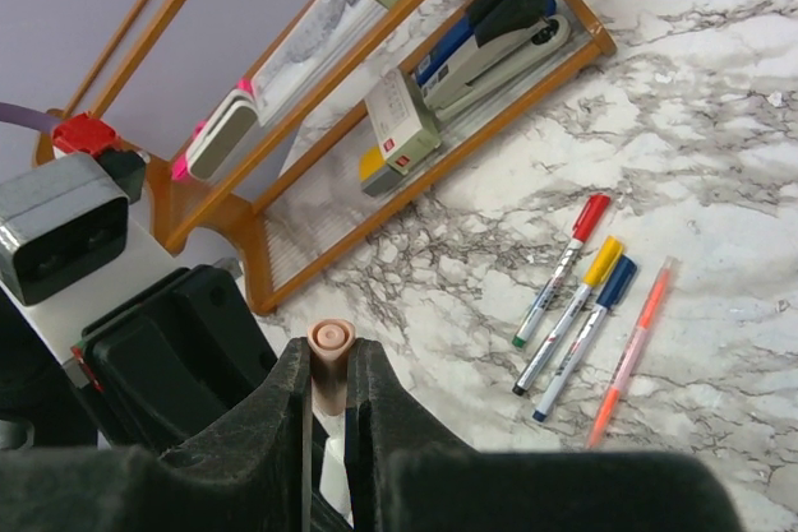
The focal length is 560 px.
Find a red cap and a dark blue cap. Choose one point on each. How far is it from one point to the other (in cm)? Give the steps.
Red cap: pixel (596, 203), depth ~ 44.6 cm
Dark blue cap: pixel (623, 271), depth ~ 41.3 cm
Gap across the image ~ 5.6 cm
Depth gap = 44.6 - 41.3 = 3.3 cm
Total distance = sqrt(gap across the image**2 + depth gap**2) = sqrt(5.6**2 + 3.3**2) = 6.5 cm
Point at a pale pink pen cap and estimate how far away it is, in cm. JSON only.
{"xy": [330, 334], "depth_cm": 13.7}
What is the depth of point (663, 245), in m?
0.408
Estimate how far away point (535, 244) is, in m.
0.485
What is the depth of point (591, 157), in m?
0.472
